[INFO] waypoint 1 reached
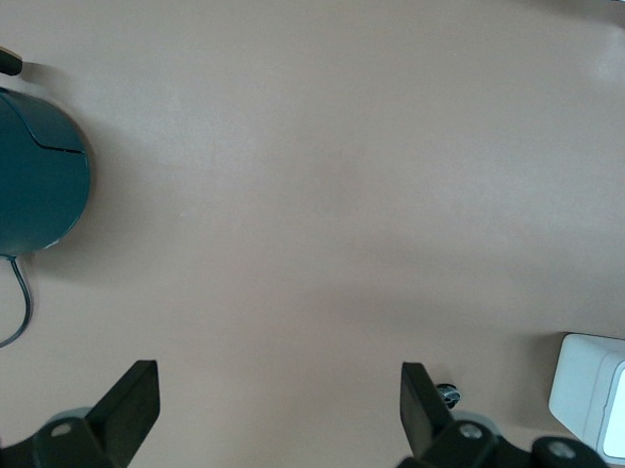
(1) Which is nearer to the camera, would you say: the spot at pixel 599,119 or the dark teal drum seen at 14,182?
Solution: The dark teal drum seen at 14,182
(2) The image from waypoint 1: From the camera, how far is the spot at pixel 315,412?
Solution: 66.1 cm
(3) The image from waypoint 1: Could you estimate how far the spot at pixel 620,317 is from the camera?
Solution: 66.9 cm
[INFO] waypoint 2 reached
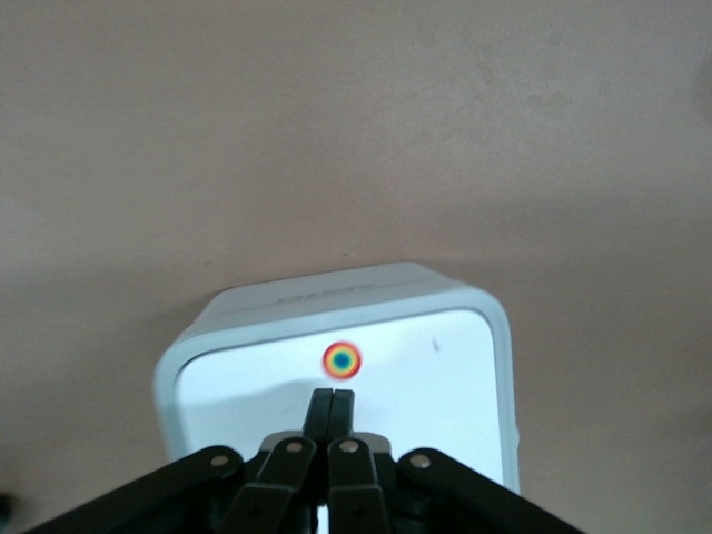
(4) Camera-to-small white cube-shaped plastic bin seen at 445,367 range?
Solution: 17.7 cm
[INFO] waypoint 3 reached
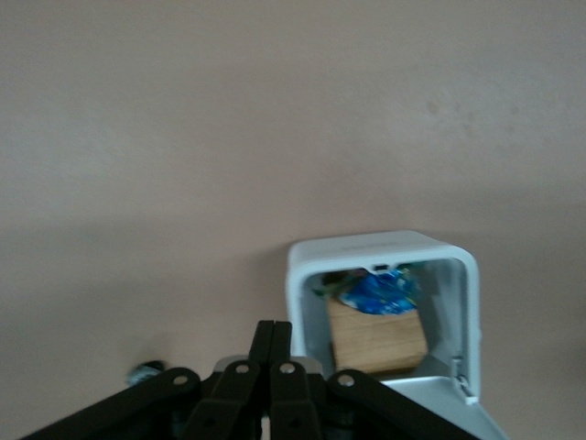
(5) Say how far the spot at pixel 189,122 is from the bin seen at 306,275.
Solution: 20.6 cm
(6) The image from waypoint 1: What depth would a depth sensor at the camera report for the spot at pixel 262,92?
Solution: 59.8 cm
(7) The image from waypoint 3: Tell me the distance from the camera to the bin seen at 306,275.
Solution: 26.3 cm
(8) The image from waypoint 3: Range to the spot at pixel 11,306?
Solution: 38.3 cm
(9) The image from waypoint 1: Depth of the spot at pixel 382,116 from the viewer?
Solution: 61.2 cm
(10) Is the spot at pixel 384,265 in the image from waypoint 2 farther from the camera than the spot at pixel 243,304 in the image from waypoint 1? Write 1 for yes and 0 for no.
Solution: 0
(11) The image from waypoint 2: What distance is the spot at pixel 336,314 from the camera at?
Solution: 17.3 cm
